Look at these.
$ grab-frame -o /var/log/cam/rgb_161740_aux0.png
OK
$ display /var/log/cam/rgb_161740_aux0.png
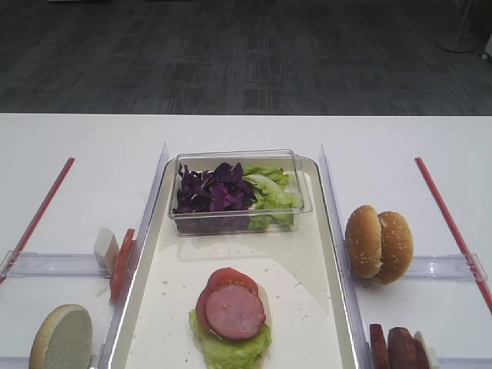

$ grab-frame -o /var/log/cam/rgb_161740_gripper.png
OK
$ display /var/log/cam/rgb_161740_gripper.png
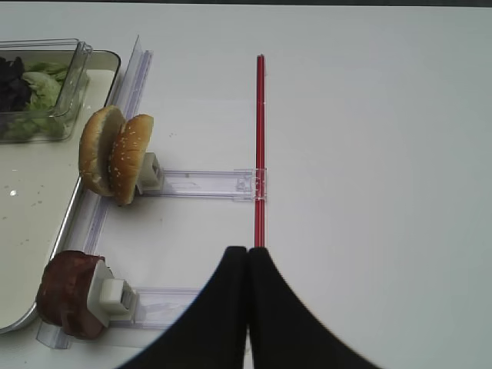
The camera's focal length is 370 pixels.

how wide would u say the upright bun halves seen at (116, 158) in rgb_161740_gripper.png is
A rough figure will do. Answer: The estimated width of the upright bun halves seen at (116, 158) in rgb_161740_gripper.png is 3 centimeters.
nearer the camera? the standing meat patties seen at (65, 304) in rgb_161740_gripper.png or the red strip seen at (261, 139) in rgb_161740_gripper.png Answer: Looking at the standing meat patties seen at (65, 304) in rgb_161740_gripper.png and the red strip seen at (261, 139) in rgb_161740_gripper.png, the camera sits closer to the standing meat patties.
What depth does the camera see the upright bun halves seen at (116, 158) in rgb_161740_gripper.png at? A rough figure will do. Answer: The distance between the lens and the upright bun halves seen at (116, 158) in rgb_161740_gripper.png is 33 centimeters.
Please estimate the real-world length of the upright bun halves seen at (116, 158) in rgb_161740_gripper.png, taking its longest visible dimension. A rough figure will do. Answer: In the real world, the longest dimension of the upright bun halves seen at (116, 158) in rgb_161740_gripper.png is about 8 centimeters.
